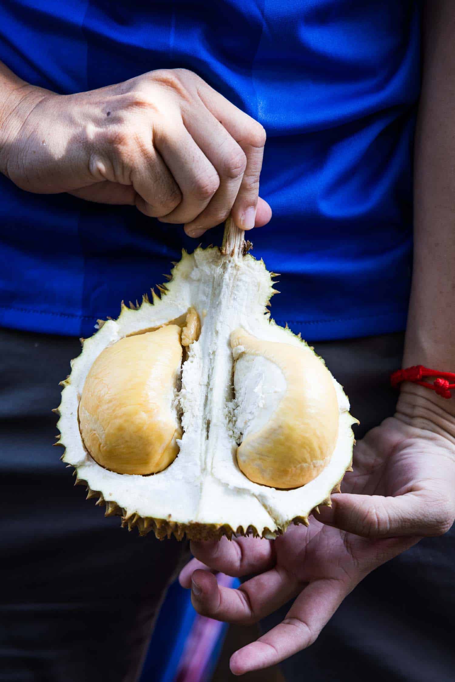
Relative to the camera, the yellow durian flesh at (291, 416) sits at a depth of 31.7 centimeters.
Side to side, the width of the yellow durian flesh at (291, 416) is about 4.8 centimeters.
The estimated width of the durian husk at (167, 523) is 15.4 centimeters.
The estimated distance from the durian husk at (167, 523) to the yellow durian flesh at (291, 416) is 8.3 centimeters.
